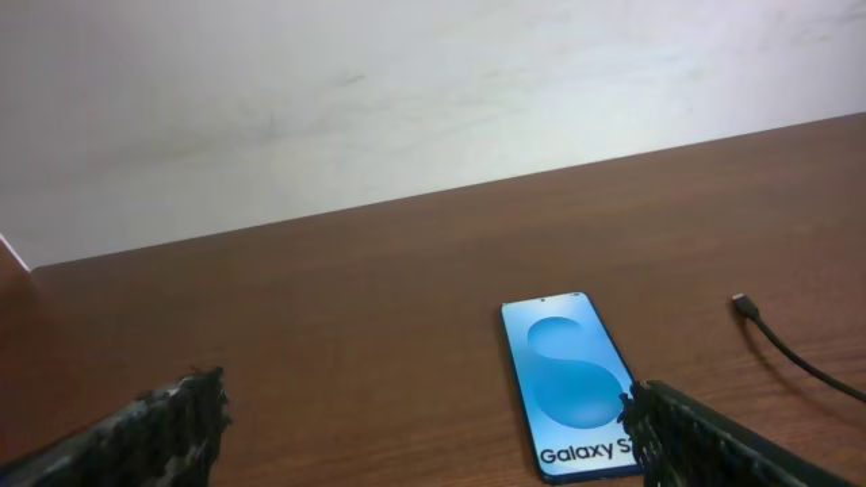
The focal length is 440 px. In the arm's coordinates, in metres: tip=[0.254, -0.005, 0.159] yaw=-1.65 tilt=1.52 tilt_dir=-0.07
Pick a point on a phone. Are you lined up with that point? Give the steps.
Phone: at (570, 365)
Where the gripper would land if lowered vertically: below the image
Offset right in the image ≈ 0.068 m
Offset up in the image ≈ 0.162 m
Image right, in the arm's axes = (cos(yaw), sin(yaw)) = (cos(-1.65), sin(-1.65)) = (-0.079, -0.997)
Image up, in the arm's axes = (-sin(yaw), cos(yaw)) = (0.997, -0.079)
Move = offset right * image right + offset up * image up = 0.068 * (-0.079, -0.997) + 0.162 * (0.997, -0.079) = (0.156, -0.081) m
New position = tip + move = (0.254, -0.005) + (0.156, -0.081) = (0.410, -0.086) m
Distance to move = sqrt(0.156^2 + (-0.081)^2) = 0.176 m
Lined up (within 0.02 m)? 0.176 >= 0.02, so no
